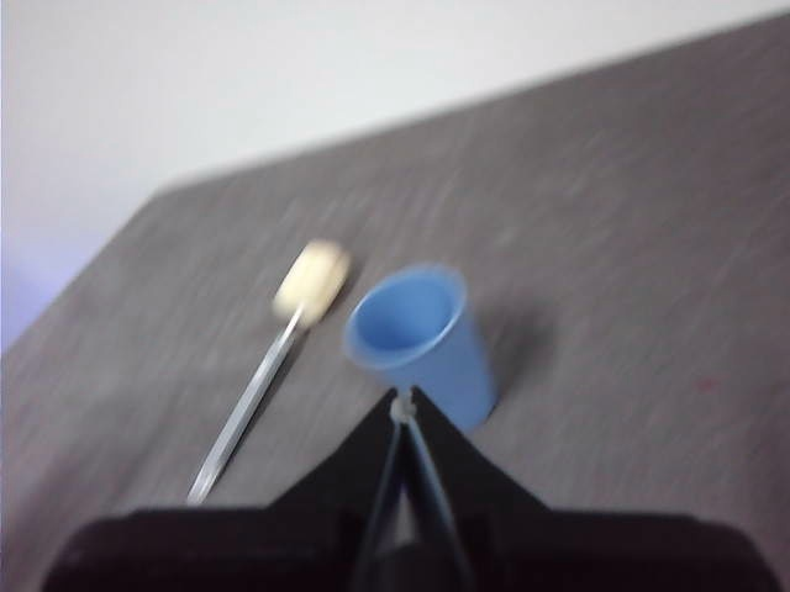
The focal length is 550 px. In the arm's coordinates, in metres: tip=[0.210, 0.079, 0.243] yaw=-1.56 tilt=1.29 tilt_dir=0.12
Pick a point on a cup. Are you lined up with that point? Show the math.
Cup: at (412, 333)
Going straight down, the gripper lands: below the picture
Offset right in the picture: about -0.057 m
Offset up in the picture: about 0.218 m
Picture right, in the arm's axes = (cos(yaw), sin(yaw)) = (cos(-1.56), sin(-1.56)) = (0.011, -1.000)
Picture up, in the arm's axes = (-sin(yaw), cos(yaw)) = (1.000, 0.011)
Move = offset right * picture right + offset up * picture up = -0.057 * (0.011, -1.000) + 0.218 * (1.000, 0.011) = (0.217, 0.059) m
New position = tip + move = (0.210, 0.079) + (0.217, 0.059) = (0.427, 0.138) m
Length of the move = sqrt(0.217^2 + 0.059^2) = 0.225 m
Lined up (within 0.02 m)? 0.225 >= 0.02, so no
